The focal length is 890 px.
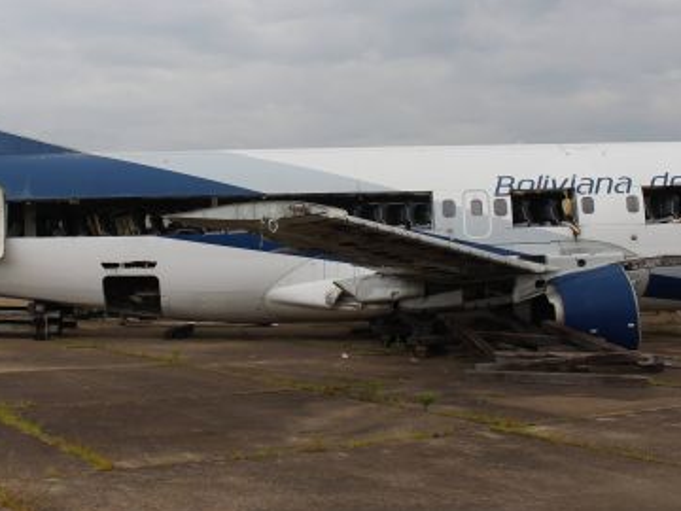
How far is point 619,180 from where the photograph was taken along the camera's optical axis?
15.2 m

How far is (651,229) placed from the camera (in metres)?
15.0

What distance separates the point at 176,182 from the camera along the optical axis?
1508 cm

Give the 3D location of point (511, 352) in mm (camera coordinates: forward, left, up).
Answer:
(11537, -2146, -1224)

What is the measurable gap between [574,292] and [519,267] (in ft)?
2.64

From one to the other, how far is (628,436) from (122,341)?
33.5ft

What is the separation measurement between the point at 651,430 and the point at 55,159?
37.1 feet

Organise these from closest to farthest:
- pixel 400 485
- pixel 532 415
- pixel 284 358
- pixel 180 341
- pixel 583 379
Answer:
pixel 400 485, pixel 532 415, pixel 583 379, pixel 284 358, pixel 180 341

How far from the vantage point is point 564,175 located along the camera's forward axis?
15198mm

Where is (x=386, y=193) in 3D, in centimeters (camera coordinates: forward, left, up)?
(1509, -77, 104)

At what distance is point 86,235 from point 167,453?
953cm

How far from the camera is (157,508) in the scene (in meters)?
5.17

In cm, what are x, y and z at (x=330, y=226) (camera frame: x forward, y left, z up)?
(1085, 13, 36)

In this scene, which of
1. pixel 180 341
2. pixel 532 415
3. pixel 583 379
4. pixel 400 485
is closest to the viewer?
pixel 400 485

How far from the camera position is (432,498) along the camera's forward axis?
5.53 m

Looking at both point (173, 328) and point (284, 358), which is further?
point (173, 328)

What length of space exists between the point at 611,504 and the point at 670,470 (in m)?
1.11

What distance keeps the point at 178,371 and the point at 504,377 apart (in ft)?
13.4

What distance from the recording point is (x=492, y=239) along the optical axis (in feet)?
48.8

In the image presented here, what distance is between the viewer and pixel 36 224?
1551 cm

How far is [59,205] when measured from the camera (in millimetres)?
15424

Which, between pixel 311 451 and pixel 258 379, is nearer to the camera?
pixel 311 451
